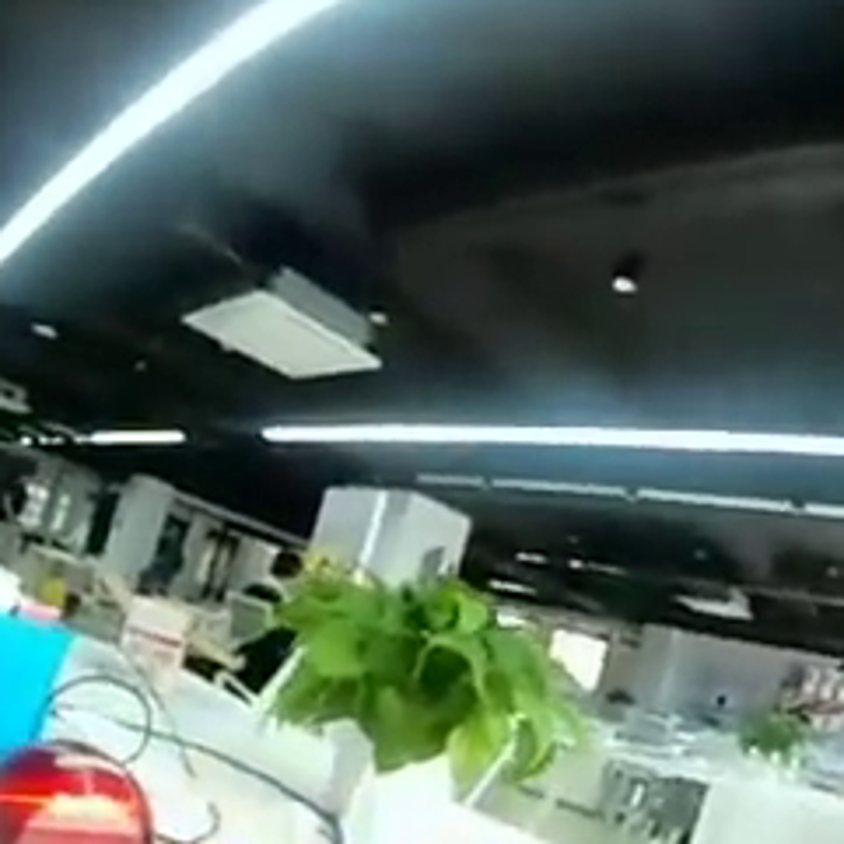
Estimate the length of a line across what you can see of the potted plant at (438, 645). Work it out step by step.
Actual span ≈ 20.6 cm
Opposite edges: (412, 764), (454, 576)
Span in the image = √((454 − 412)² + (764 − 576)²) = 193 px
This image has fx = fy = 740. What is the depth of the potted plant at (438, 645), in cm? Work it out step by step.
Distance from the camera = focal length × actual span / span in the image = 740 × 20.6 / 193 = 79.0 cm
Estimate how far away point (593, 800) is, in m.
3.870
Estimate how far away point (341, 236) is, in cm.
342.3
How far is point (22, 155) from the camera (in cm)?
333.8
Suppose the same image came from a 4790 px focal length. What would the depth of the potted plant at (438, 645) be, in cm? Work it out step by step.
Distance from the camera = focal length × actual span / span in the image = 4790 × 20.6 / 193 = 511.3 cm
